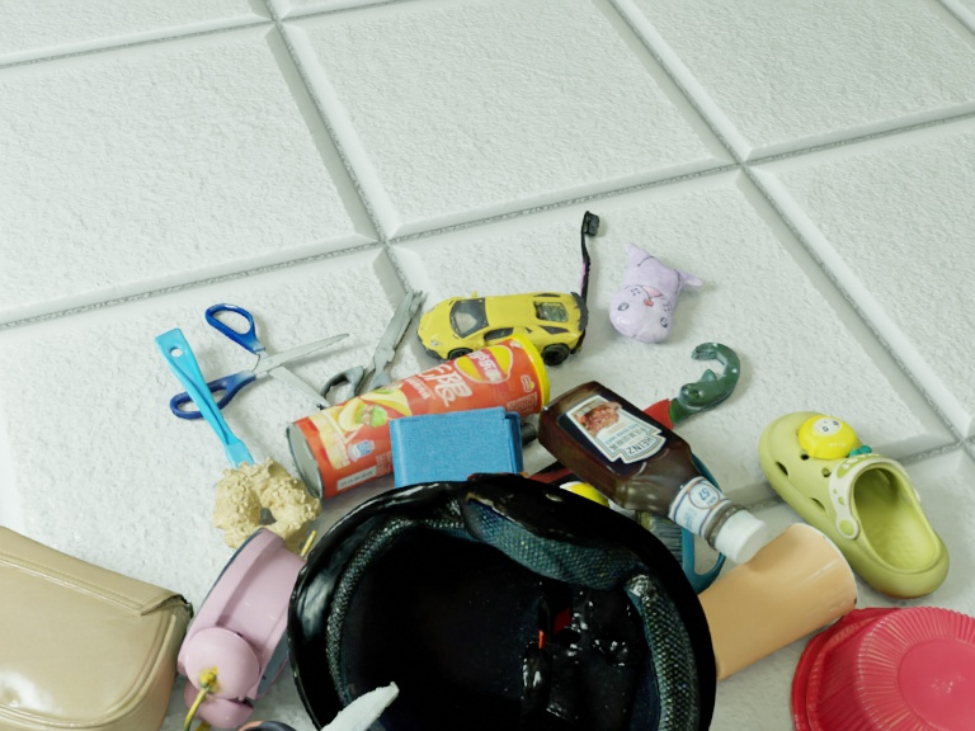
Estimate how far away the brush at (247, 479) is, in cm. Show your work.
Edge pixels: (155, 341), (307, 531)
Physical size across the line of sight ≈ 19.9 cm
Apparent size = √((307 − 155)² + (531 − 341)²) = 243 px
Focal length ≈ 1160 px
Depth = focal length × physical size / apparent size = 1160 × 19.9 / 243 = 95.0 cm
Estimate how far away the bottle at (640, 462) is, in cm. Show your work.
Edge pixels: (551, 402), (760, 549)
Physical size across the line of sight ≈ 19.5 cm
Apparent size = √((760 − 551)² + (549 − 402)²) = 256 px
Depth = focal length × physical size / apparent size = 1160 × 19.5 / 256 = 88.4 cm
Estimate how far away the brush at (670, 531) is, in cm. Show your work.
Edge pixels: (636, 512), (701, 592)
Physical size across the line of sight ≈ 8.1 cm
Apparent size = √((701 − 636)² + (592 − 512)²) = 103 px
Depth = focal length × physical size / apparent size = 1160 × 8.1 / 103 = 91.2 cm
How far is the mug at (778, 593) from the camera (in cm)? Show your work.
Edge pixels: (710, 636), (843, 555)
Physical size across the line of sight ≈ 11.6 cm
Apparent size = √((843 − 710)² + (636 − 555)²) = 156 px
Depth = focal length × physical size / apparent size = 1160 × 11.6 / 156 = 86.3 cm
